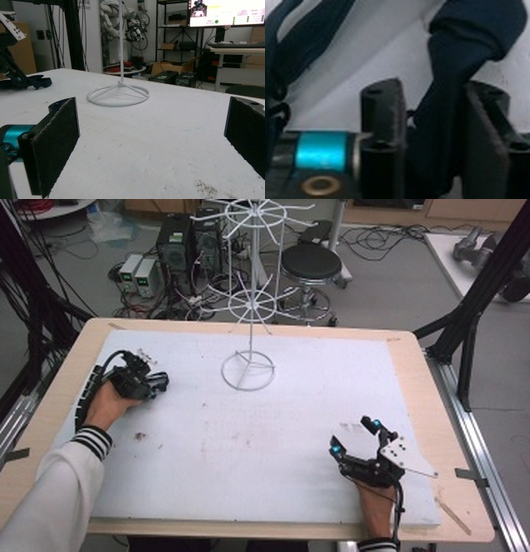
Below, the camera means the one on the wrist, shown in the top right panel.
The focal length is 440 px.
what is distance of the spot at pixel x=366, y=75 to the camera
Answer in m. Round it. 0.12
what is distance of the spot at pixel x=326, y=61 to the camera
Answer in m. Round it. 0.12
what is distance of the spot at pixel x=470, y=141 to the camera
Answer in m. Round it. 0.09
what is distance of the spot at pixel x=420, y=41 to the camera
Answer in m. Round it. 0.12
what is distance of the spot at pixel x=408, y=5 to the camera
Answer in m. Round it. 0.12
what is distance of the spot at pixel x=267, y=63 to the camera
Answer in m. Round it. 0.12
